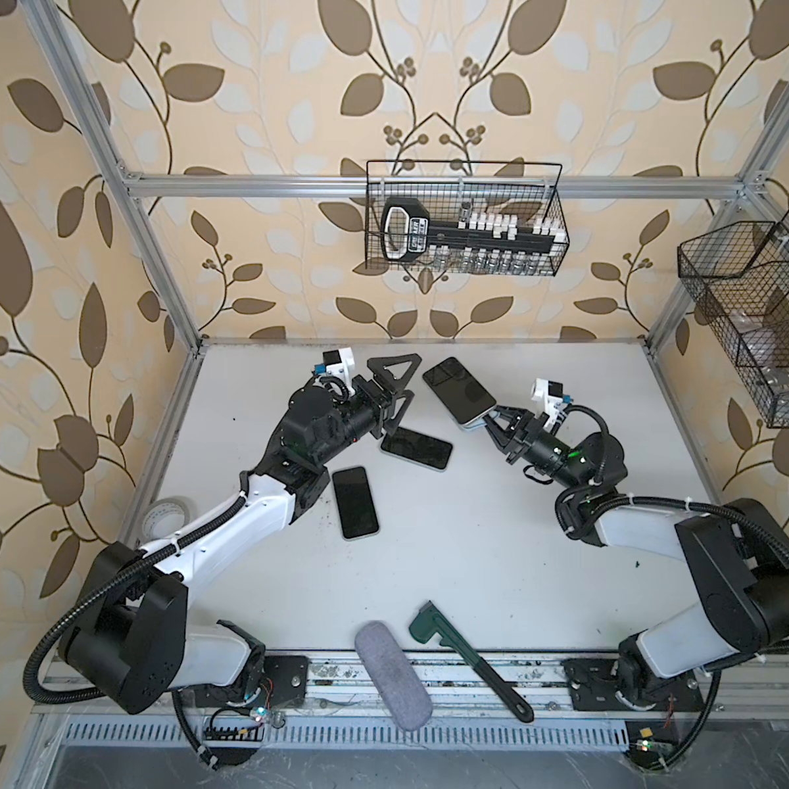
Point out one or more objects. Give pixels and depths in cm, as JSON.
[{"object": "left black smartphone", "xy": [357, 508], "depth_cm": 93.1}, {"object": "black socket tool set", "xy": [474, 242], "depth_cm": 85.0}]
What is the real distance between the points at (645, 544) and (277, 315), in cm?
93.2
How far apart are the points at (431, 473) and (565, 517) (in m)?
0.328
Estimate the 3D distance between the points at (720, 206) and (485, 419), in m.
0.689
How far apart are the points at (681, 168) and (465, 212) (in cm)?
45.9
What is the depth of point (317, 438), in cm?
61.9
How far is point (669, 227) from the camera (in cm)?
101.4
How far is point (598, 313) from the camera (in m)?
1.188
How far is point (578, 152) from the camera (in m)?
0.892
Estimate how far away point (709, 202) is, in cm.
97.2
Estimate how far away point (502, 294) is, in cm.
115.7
